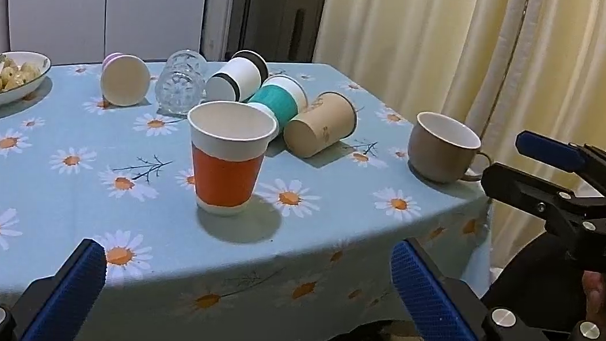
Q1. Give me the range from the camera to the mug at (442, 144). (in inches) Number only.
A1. 15.8

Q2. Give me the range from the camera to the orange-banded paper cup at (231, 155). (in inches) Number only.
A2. 11.5

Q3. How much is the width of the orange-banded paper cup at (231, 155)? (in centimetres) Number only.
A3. 6.3

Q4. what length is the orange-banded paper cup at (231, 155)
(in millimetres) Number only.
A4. 105

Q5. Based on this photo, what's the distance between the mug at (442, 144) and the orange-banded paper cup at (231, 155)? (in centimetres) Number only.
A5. 27.9

